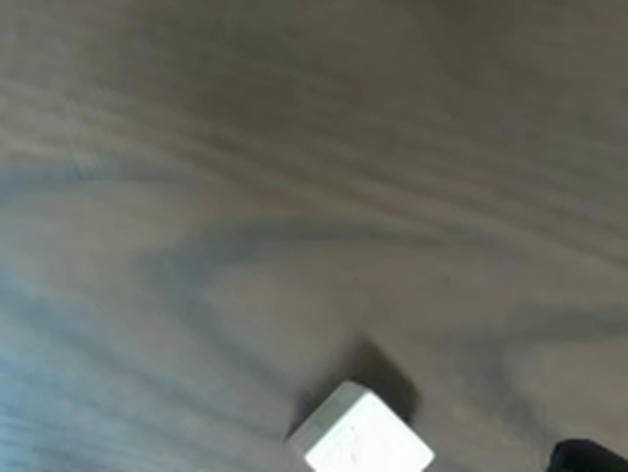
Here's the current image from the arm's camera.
distance camera to pixel (596, 290) (centimetres) = 38.3
pixel (467, 362) to pixel (127, 217) dist (centimetres) = 12.9
pixel (506, 115) camera range (centimetres) = 37.8
distance camera to pixel (467, 362) (centimetres) = 37.1
distance from camera to pixel (127, 217) (centimetres) = 34.5
3D distance between pixel (506, 115) and pixel (449, 106) (centimetres) = 2.1
